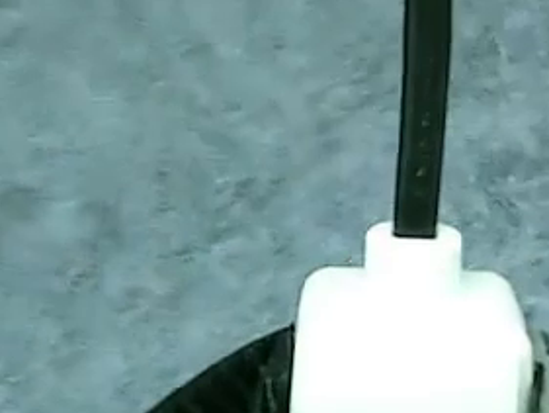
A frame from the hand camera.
> depth of the point at (421,290)
A rough figure will do.
about 114 millimetres
> Could you estimate how far the point at (385,284) is from the camera? A rough figure will do.
about 115 millimetres
> What depth would a depth sensor at the camera report for the point at (69,73)? A rough figure will do.
about 185 millimetres
> Based on this photo, what's the distance between the point at (376,353) and the point at (489,304)? A rough figure will do.
about 17 millimetres
> What is the distance between the point at (495,161) and the point at (421,290), measured point to point? A rough figure will do.
about 71 millimetres
